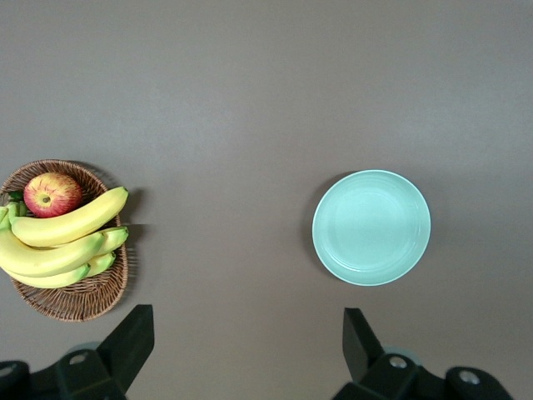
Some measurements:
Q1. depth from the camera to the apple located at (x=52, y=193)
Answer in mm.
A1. Around 479mm

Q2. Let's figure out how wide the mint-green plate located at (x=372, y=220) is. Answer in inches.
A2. Around 7.7in

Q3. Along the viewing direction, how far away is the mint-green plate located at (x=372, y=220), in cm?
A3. Around 55.5cm

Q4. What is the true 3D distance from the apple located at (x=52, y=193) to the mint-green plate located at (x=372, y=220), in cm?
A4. Around 50.9cm

